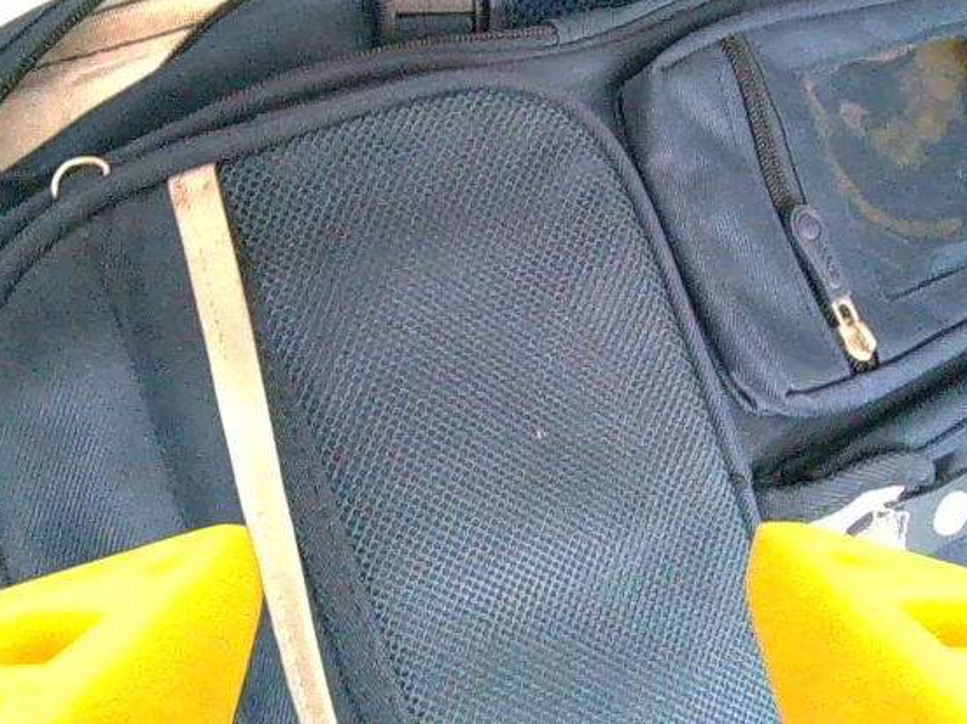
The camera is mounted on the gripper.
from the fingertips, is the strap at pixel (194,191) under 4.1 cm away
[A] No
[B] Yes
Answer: A
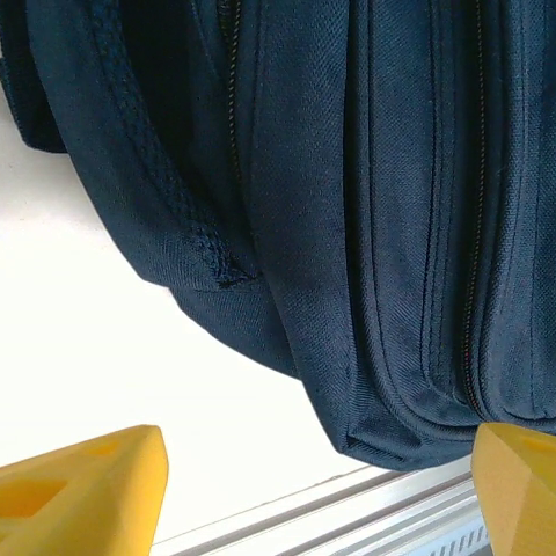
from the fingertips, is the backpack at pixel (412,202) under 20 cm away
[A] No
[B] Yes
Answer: B
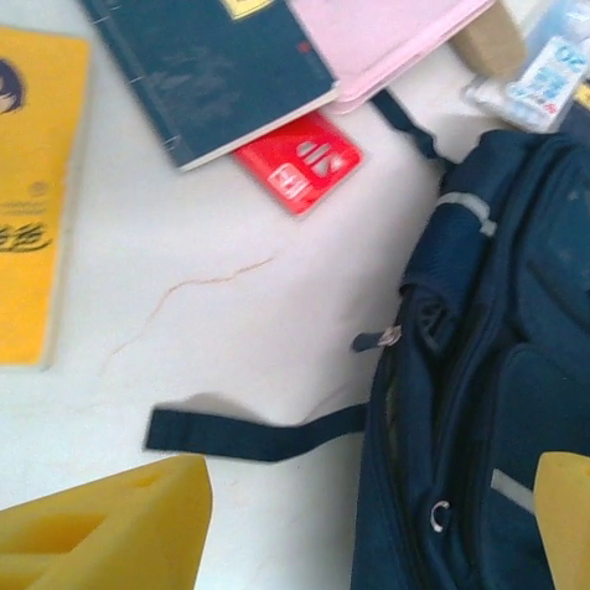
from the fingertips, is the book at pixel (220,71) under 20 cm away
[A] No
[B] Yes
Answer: A
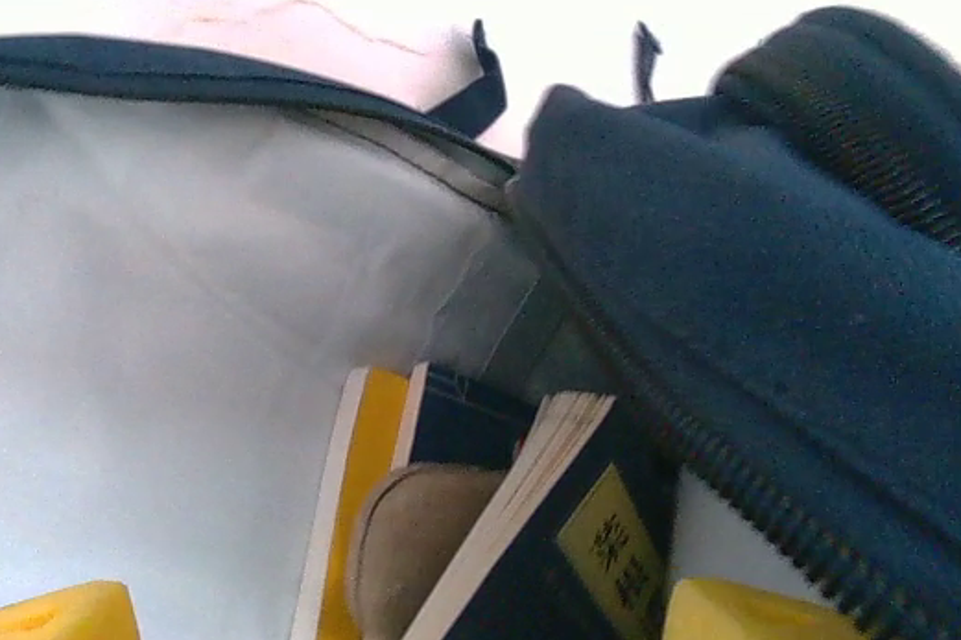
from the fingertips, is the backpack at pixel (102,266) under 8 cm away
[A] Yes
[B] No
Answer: B
